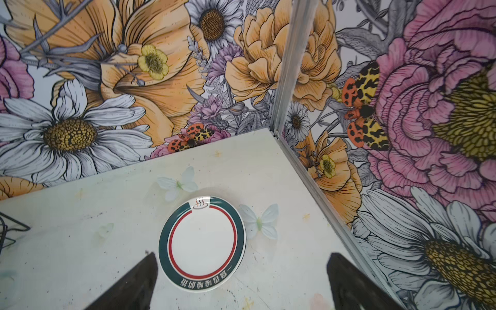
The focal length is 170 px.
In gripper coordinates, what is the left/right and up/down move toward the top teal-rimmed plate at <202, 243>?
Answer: Left by 3.3 in / down by 8.8 in.
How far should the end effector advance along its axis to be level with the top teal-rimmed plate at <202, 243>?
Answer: 7.9 in.
